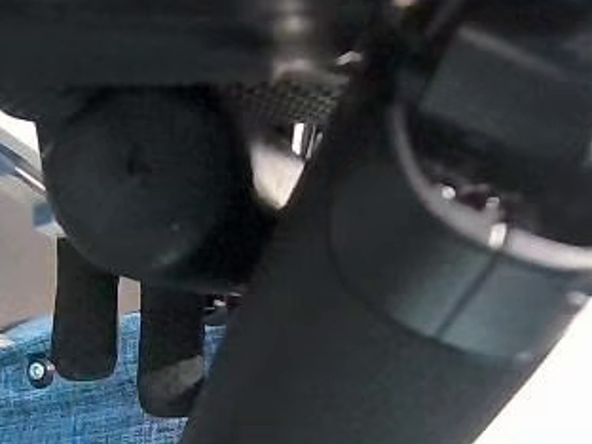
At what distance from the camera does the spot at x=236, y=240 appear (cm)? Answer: 8.1 cm.
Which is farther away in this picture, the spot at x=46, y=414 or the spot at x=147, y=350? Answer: The spot at x=46, y=414.
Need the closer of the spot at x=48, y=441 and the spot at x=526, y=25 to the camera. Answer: The spot at x=526, y=25.
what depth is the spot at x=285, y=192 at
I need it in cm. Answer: 8.6 cm.
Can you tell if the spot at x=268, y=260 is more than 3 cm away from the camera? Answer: Yes.
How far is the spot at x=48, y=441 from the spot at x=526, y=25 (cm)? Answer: 21.3 cm.
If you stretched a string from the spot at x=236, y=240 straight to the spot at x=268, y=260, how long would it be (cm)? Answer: 1.8 cm.
